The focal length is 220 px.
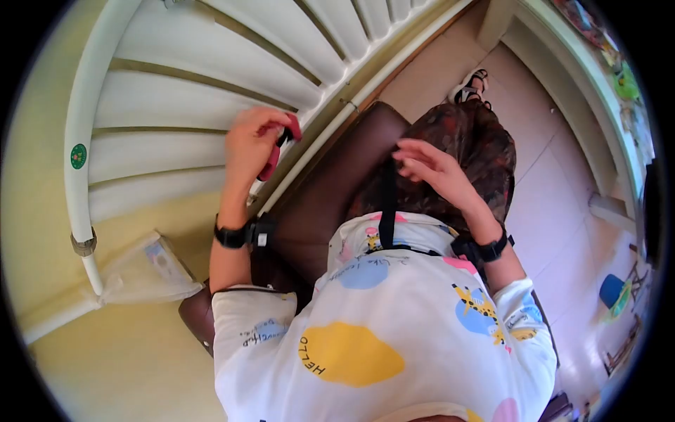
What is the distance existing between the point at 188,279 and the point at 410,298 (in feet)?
1.723

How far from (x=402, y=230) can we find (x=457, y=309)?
199 millimetres

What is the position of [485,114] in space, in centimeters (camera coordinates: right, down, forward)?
(48.8, -31.0, 49.8)

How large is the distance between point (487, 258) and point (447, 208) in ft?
0.483

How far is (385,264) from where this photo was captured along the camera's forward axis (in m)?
0.276

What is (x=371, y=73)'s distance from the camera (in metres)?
0.618

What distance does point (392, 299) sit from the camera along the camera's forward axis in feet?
0.703

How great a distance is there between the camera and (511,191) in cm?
40.8

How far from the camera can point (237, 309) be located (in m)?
0.260

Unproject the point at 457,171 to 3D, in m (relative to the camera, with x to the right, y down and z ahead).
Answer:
(0.181, -0.060, 0.267)

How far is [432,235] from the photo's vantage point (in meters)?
0.381

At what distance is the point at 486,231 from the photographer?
0.261 m

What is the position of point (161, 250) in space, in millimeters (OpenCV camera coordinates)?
(-449, 100, 440)

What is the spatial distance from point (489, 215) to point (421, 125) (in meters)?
0.244

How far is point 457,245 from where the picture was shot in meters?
0.312

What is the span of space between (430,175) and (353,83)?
0.526 metres

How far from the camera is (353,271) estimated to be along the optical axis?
0.279 metres

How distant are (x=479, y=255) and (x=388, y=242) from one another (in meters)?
0.165
